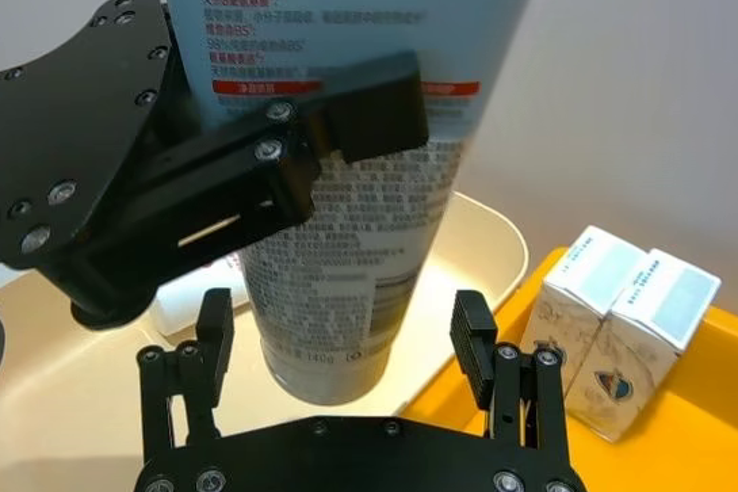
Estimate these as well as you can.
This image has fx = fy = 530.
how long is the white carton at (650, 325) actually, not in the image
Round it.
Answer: about 11 cm
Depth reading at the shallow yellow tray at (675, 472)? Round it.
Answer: about 30 cm
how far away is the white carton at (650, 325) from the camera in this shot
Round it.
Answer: about 26 cm
